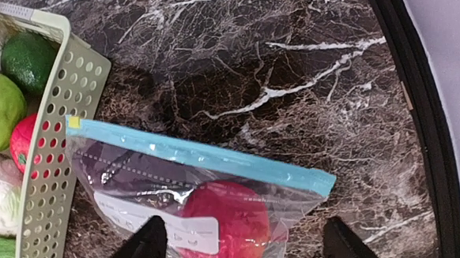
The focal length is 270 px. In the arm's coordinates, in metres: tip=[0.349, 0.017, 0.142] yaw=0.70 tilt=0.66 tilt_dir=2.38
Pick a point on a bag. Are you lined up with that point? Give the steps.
Bag: at (228, 204)
Going straight down, the gripper lands at: (255, 199)
Error right in the picture ≈ -0.017 m
Error up in the picture ≈ -0.003 m
Picture right, in the arm's axes = (cos(yaw), sin(yaw)) = (cos(0.70), sin(0.70)) = (0.765, 0.644)
Picture up, in the arm's axes = (-sin(yaw), cos(yaw)) = (-0.644, 0.765)
Move = error right × picture right + error up × picture up = -0.017 × (0.765, 0.644) + (-0.003) × (-0.644, 0.765) = (-0.011, -0.013) m
New position = tip + move = (0.349, 0.017) + (-0.011, -0.013) = (0.338, 0.004) m
Length of the move = √((-0.011)² + (-0.013)²) = 0.017 m
Lined up (within 0.02 m)? 0.017 < 0.02, so yes
